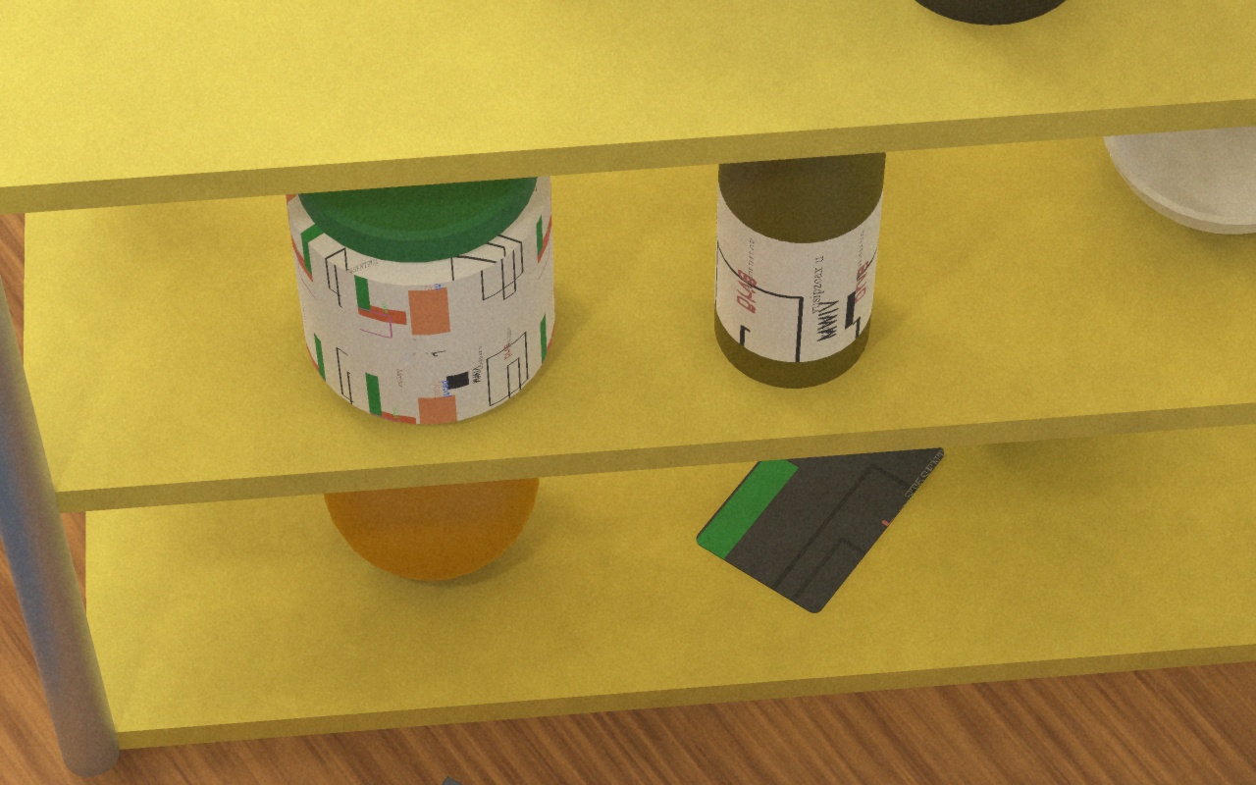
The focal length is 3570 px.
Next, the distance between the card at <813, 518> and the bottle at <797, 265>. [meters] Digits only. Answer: 0.2
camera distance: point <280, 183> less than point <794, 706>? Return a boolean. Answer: True
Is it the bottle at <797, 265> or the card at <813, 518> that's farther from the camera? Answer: card
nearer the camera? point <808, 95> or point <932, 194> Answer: point <808, 95>
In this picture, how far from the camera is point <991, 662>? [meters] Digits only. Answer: 1.3
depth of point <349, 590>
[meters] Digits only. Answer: 1.3
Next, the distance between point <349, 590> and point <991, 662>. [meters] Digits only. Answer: 0.2
